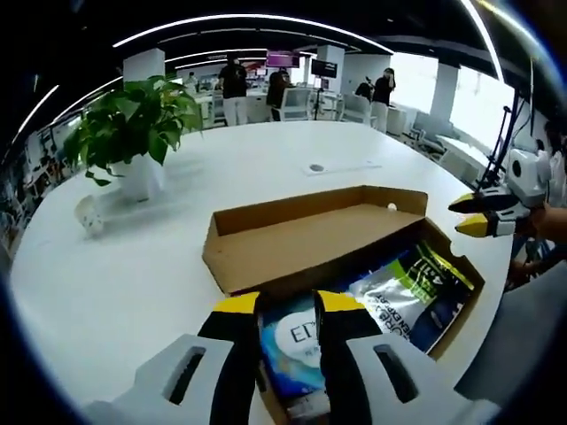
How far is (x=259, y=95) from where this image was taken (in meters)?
2.50

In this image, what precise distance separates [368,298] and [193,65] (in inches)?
280.13

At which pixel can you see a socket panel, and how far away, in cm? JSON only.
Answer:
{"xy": [341, 166], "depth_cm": 54.9}

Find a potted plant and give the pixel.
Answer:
(132, 123)

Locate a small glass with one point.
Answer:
(89, 214)

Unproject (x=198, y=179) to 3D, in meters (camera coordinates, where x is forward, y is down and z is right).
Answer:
(0.456, -0.085, -0.247)

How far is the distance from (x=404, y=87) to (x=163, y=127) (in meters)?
5.91

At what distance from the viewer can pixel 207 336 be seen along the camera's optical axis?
0.200 feet

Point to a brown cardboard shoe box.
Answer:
(475, 279)

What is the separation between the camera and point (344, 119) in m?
2.73

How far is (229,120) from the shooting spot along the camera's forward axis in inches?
97.09

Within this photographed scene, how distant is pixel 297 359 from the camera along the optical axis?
14.5 cm

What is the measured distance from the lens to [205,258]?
0.444 ft

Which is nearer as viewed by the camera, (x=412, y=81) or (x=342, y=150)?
(x=342, y=150)

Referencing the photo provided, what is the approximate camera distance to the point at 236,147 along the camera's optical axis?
24.82 inches

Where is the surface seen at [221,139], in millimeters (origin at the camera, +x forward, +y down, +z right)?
(707, -300, -285)

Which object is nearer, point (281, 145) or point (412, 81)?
point (281, 145)

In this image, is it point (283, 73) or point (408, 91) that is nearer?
point (283, 73)

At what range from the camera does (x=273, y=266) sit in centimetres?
17.9

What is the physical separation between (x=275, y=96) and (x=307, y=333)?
277.7cm

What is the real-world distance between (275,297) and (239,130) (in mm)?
815
